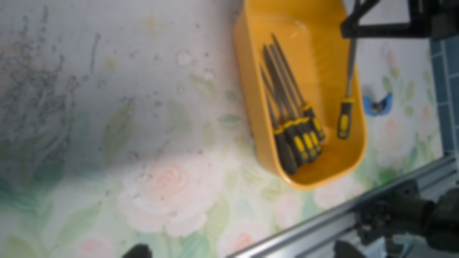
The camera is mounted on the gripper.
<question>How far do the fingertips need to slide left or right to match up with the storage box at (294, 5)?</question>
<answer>In the left-right direction, the storage box at (294, 5) is displaced from the claw by 74 millimeters to the right.</answer>
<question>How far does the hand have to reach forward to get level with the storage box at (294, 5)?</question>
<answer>The gripper's remaining advance to be level with the storage box at (294, 5) is 259 millimeters.</answer>
